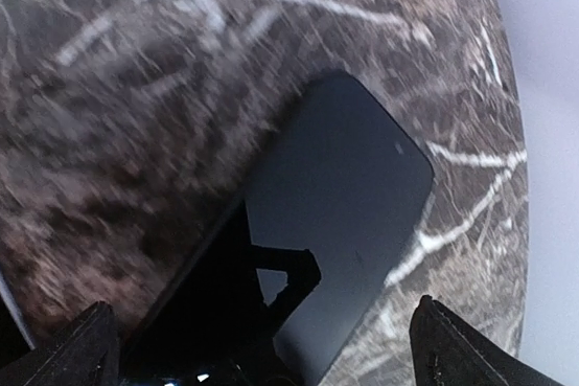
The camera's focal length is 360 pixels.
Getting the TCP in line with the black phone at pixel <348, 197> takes 31 millimeters right and 12 millimeters up.
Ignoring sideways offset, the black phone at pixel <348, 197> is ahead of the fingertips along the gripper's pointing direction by 50 millimeters.
